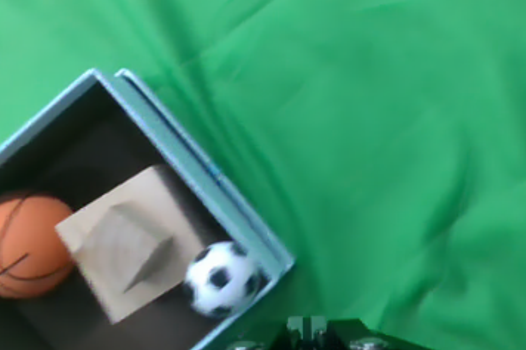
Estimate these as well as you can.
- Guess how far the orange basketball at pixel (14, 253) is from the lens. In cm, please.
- 35.0 cm
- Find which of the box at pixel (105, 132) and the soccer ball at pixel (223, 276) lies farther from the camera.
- the box
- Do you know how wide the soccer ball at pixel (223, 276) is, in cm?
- 3.5 cm
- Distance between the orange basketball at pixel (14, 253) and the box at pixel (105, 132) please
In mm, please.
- 92 mm
